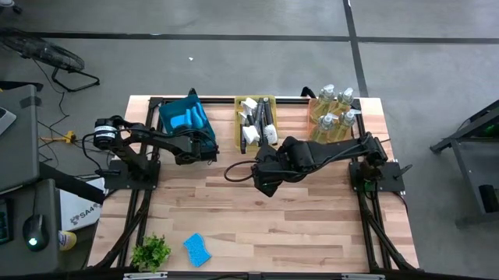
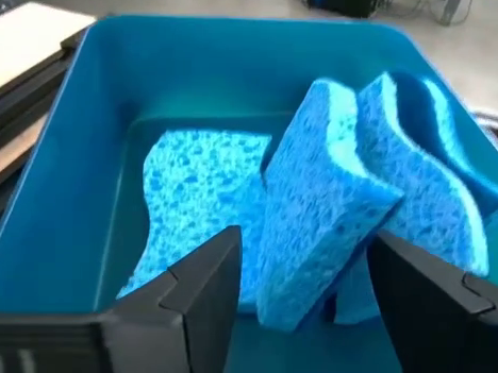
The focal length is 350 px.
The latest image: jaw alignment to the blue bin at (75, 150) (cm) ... 10.0 left, then 1.8 up
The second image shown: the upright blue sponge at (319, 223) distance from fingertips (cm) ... 0.7
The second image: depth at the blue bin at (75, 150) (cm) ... 15.1
